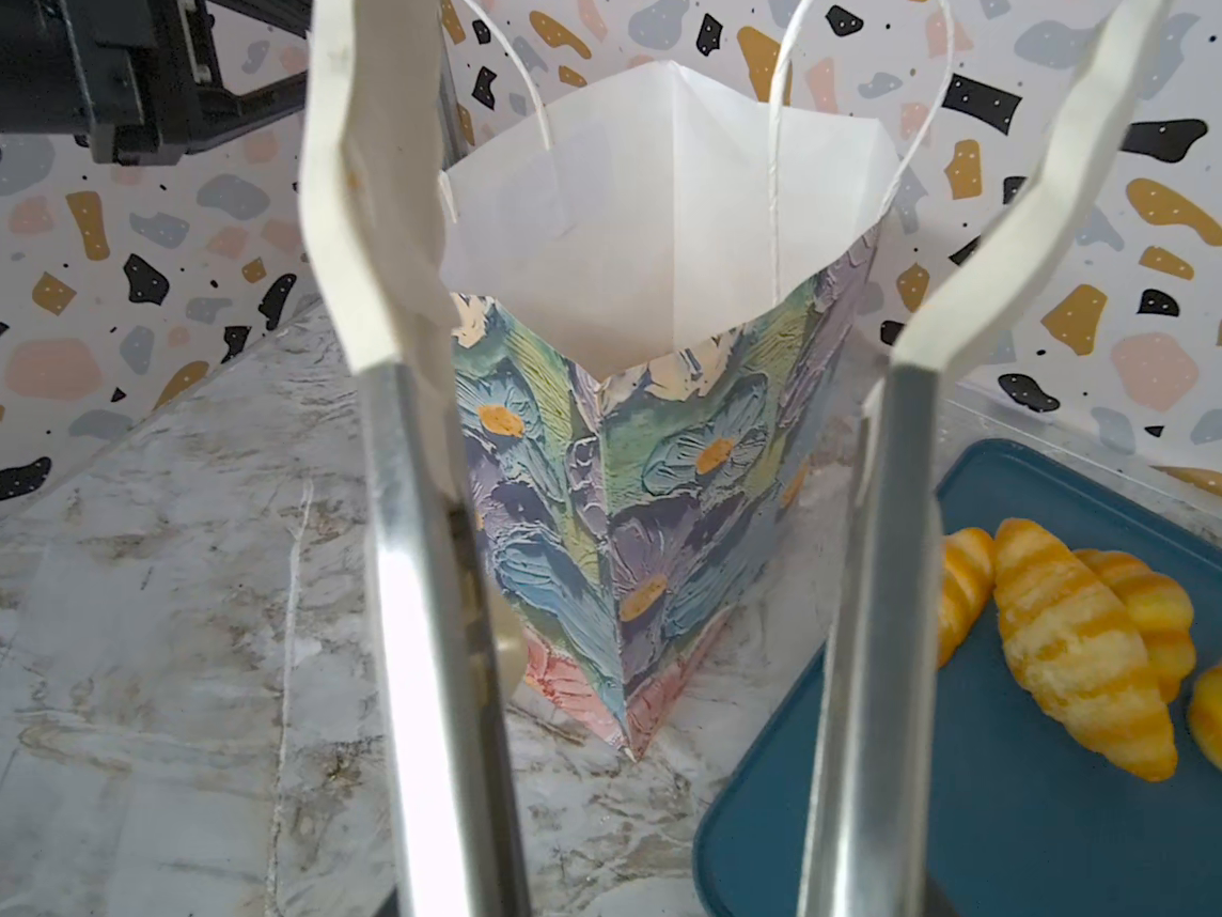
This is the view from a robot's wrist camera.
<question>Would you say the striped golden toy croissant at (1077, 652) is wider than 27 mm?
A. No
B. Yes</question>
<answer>B</answer>
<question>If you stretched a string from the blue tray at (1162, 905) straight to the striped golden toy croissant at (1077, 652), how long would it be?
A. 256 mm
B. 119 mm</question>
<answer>B</answer>
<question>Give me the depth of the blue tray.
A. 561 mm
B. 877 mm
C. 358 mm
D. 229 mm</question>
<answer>C</answer>
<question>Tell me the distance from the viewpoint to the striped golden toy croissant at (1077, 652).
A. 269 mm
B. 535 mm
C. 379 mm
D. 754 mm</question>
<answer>C</answer>
